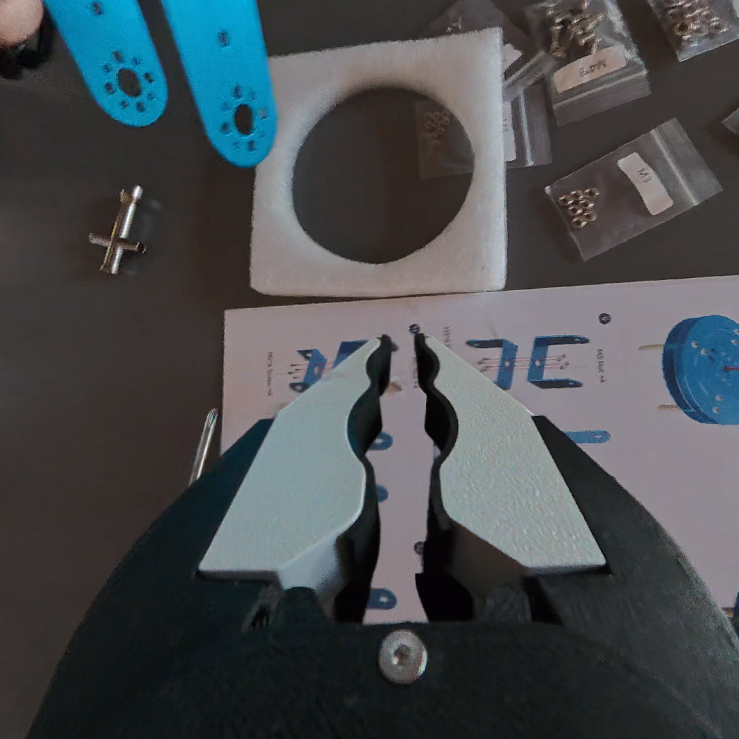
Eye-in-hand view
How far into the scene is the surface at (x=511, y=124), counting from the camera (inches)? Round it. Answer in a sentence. Looking through the camera, the surface at (x=511, y=124) is about 7 inches away.
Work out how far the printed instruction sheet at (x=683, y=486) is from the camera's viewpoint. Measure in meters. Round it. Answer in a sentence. The printed instruction sheet at (x=683, y=486) is at a depth of 0.15 meters.
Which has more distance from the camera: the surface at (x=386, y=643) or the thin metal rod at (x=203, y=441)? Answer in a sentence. Checking the thin metal rod at (x=203, y=441) against the surface at (x=386, y=643), the farther from the camera turns out to be the thin metal rod at (x=203, y=441).
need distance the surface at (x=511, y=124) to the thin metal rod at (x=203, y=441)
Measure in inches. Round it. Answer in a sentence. As the crow flies, the surface at (x=511, y=124) to the thin metal rod at (x=203, y=441) is 8 inches.
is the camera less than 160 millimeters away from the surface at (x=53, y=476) No.
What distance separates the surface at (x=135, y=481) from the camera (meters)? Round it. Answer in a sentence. The surface at (x=135, y=481) lies at roughly 0.21 meters from the camera.
